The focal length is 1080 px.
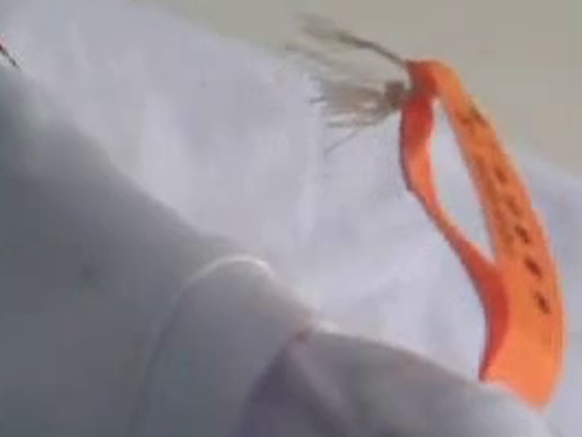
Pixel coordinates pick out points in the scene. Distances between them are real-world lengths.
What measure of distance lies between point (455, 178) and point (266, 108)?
6.2 centimetres

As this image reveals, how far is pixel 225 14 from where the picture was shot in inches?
13.39

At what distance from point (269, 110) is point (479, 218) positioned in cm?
7.2

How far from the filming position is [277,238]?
1.062 ft

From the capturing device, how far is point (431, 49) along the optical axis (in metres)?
0.341

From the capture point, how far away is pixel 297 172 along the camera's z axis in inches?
12.96

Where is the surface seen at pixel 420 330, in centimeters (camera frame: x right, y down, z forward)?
(3.9, 3.4, 32.3)

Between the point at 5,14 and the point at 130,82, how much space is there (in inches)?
1.59

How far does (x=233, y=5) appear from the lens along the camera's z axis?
34.1 centimetres

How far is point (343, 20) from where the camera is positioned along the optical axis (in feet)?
1.121

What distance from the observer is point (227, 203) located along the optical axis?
1.064ft

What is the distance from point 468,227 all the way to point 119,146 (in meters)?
0.106

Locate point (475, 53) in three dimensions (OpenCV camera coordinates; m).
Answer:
(0.058, -0.052, 0.341)

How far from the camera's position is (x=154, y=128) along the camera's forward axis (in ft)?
1.075

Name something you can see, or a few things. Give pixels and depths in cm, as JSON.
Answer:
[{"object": "small orange neck tag", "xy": [493, 238], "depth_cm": 32.9}]
